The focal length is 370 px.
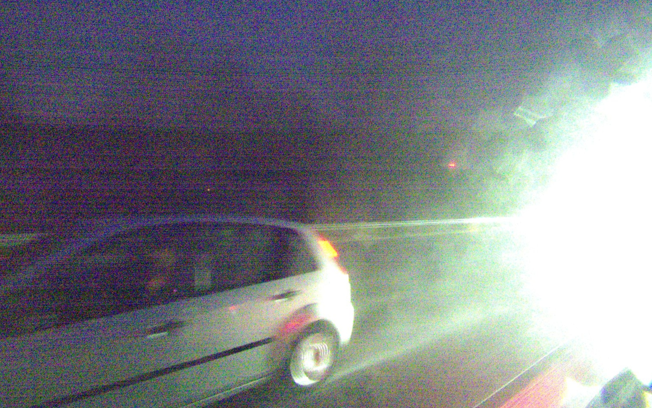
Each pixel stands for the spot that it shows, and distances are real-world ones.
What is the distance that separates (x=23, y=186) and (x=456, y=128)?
3286 cm

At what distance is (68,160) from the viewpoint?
15.3 m

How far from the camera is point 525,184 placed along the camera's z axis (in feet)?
144

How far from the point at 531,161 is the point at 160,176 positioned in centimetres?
5020

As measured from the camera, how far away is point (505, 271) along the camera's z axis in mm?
8536

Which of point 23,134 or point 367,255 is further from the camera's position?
point 23,134

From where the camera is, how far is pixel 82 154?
15.1 metres

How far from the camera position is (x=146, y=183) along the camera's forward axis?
52.7ft

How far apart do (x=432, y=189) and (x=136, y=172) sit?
25.1m

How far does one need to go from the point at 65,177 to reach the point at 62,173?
24 centimetres

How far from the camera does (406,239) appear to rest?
16.5m

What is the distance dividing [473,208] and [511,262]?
84.2ft

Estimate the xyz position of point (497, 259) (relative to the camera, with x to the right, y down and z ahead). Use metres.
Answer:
(4.85, 1.50, 10.43)

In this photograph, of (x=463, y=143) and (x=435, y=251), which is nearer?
(x=435, y=251)

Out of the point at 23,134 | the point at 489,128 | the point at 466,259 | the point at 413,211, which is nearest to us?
the point at 466,259

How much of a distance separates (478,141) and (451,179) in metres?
11.0

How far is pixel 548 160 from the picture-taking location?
55566mm

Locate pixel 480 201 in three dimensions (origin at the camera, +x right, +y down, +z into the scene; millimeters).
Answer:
(15585, -204, 37185)

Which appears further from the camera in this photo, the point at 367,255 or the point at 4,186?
the point at 4,186

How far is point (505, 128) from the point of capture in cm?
3918

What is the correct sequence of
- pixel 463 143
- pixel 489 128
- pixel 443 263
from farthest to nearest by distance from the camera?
pixel 489 128 > pixel 463 143 > pixel 443 263

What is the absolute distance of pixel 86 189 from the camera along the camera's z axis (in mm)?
14749

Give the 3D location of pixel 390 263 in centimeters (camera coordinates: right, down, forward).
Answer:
(165, 147, 938)
